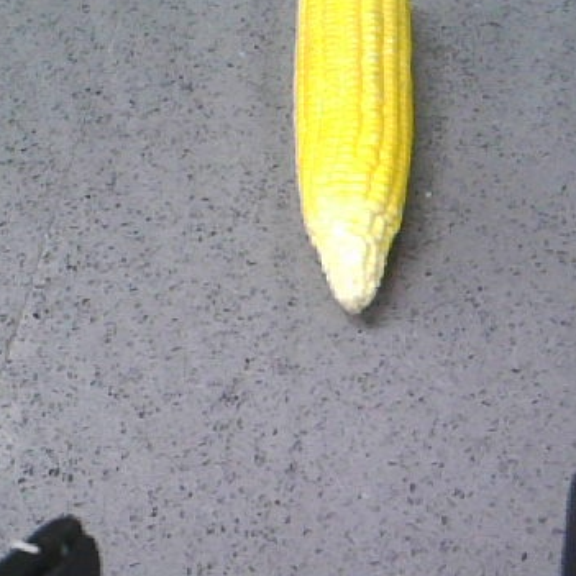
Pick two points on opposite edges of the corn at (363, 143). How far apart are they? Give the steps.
Actual span ≈ 4.4 cm
Endpoints: (296, 143), (411, 143)
Span in pixels = 411 - 296 = 115 px
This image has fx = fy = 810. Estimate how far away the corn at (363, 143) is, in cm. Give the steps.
Depth = focal length · actual span / span in pixels = 810 · 4.4 / 115 = 31.0 cm
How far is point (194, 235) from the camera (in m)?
0.33
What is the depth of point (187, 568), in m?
0.26
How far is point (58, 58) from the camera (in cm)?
38.5
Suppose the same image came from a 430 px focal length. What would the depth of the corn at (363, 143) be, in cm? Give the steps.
Depth = focal length · actual span / span in pixels = 430 · 4.4 / 115 = 16.5 cm
